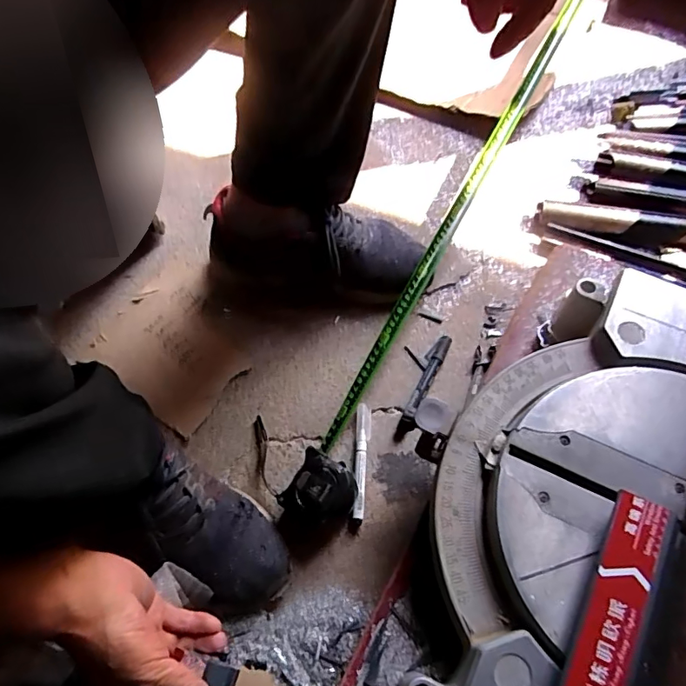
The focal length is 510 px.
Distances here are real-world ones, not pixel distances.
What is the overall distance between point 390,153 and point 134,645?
2.247 ft

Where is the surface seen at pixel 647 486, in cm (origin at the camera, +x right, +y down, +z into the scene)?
(25.2, 11.9, 39.4)

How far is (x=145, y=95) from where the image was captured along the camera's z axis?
1.728ft

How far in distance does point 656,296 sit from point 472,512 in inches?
11.33

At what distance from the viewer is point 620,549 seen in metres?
0.352

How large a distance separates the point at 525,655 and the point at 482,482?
0.137 m

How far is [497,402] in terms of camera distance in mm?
465

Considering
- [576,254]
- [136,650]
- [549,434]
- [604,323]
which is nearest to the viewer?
[136,650]

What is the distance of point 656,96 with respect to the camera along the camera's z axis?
755 mm

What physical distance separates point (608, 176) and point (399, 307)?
0.349 m

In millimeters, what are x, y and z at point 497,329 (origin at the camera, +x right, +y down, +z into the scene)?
(186, -12, 602)

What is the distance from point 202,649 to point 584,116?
0.839 m

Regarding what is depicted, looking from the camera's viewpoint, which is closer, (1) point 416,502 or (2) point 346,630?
(2) point 346,630

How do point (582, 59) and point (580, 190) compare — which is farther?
point (582, 59)

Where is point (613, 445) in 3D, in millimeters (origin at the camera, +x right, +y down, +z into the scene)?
(233, 89, 416)

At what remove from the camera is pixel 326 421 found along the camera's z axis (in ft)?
1.860

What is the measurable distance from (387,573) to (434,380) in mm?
222

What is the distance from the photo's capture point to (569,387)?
1.472 ft

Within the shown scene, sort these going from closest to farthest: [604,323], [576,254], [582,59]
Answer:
[604,323]
[576,254]
[582,59]

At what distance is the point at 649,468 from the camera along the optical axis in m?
0.402

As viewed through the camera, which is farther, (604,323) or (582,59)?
(582,59)

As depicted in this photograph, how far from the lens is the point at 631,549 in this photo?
0.352m

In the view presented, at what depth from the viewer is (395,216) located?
712 mm
